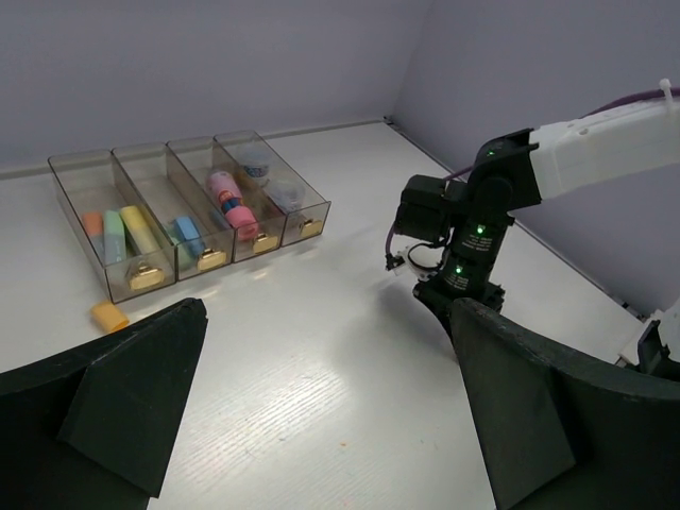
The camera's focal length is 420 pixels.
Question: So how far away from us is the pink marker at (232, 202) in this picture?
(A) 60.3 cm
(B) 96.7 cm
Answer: A

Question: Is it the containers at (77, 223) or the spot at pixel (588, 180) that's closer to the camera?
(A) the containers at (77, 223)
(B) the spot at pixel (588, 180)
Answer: B

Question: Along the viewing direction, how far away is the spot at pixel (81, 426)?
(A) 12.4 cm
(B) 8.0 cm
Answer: B

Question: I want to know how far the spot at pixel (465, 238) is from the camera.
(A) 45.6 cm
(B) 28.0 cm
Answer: A

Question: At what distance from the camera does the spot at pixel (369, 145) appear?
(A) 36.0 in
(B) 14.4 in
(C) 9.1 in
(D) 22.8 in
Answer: A

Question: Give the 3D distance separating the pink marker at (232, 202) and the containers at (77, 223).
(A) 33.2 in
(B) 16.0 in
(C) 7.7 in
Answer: C

